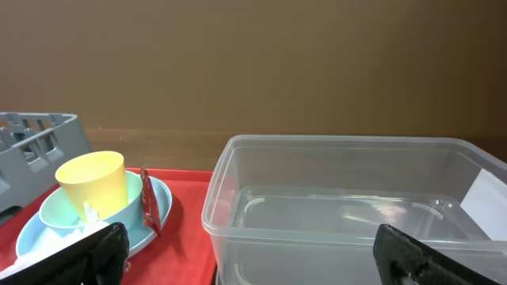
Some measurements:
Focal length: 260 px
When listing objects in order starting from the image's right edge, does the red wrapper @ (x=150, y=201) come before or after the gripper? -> after
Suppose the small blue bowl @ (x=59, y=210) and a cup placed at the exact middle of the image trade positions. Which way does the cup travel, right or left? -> left
